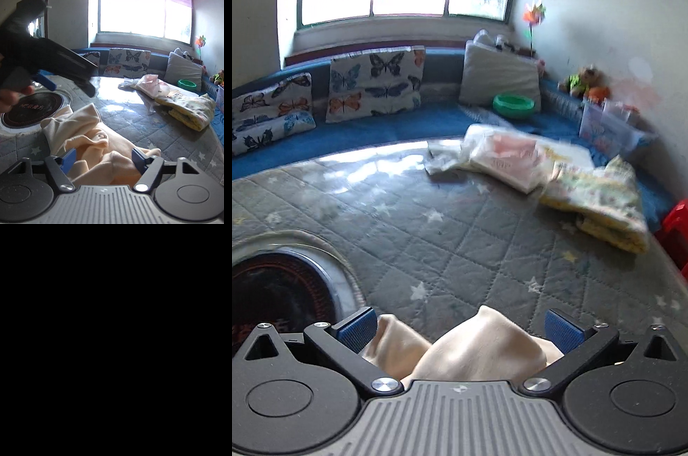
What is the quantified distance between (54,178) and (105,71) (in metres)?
1.863

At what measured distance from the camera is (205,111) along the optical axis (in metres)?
0.319

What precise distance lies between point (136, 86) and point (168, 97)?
15.2 centimetres

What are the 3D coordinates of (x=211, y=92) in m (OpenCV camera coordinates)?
(1.300, -0.270, 1.283)

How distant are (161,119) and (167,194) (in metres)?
0.309

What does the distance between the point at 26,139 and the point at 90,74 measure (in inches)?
8.75

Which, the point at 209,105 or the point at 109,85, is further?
the point at 109,85

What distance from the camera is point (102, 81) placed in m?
0.577

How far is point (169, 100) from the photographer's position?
0.375m

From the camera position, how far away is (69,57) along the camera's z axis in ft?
0.426

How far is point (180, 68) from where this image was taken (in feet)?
5.230

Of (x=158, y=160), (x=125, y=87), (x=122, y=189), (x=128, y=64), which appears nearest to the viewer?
(x=122, y=189)

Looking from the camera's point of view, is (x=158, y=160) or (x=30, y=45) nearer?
(x=158, y=160)

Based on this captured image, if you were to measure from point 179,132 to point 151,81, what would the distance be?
0.231 metres

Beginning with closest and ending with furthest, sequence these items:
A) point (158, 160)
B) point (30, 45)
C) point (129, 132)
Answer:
point (158, 160), point (30, 45), point (129, 132)

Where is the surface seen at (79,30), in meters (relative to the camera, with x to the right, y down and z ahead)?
(-0.520, -1.377, 1.783)

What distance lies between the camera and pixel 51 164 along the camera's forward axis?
7.4 cm

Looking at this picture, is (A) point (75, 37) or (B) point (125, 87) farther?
(A) point (75, 37)

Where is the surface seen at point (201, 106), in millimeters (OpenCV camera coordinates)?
(288, -23, 339)

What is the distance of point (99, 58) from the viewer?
1.801 m

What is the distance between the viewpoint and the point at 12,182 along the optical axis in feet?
0.146

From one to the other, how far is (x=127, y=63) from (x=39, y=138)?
5.607 feet

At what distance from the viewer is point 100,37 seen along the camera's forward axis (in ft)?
7.507
